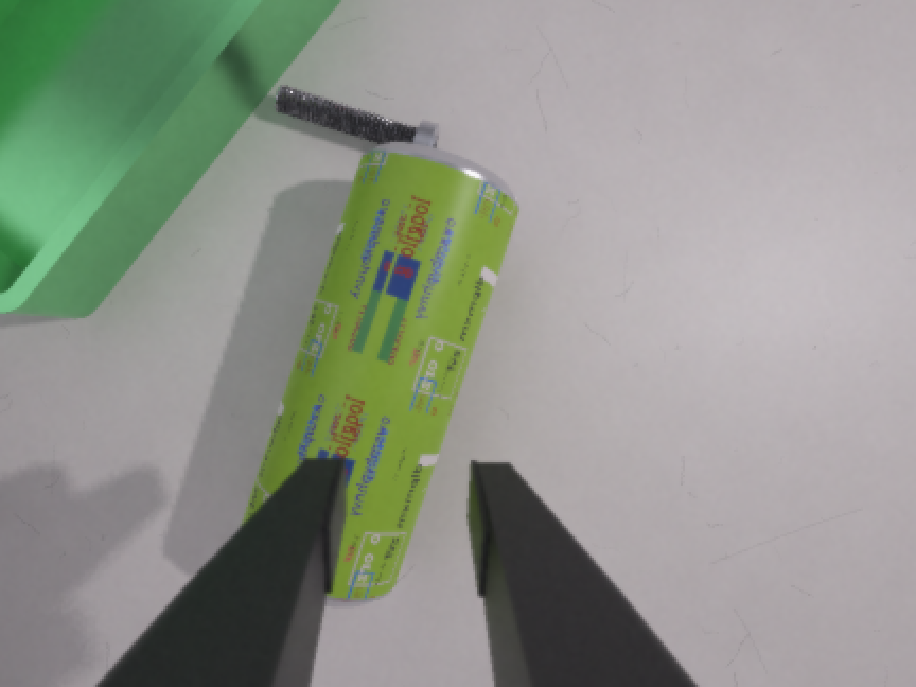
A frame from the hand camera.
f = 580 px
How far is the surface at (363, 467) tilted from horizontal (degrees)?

13

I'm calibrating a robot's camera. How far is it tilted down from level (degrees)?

87

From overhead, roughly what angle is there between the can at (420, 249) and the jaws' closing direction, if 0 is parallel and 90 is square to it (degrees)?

73

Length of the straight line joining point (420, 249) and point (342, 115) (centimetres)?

7

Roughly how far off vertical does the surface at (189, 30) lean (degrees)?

90

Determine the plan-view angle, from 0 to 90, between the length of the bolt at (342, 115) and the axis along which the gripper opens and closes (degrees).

17

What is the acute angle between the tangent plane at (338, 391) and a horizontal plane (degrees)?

17

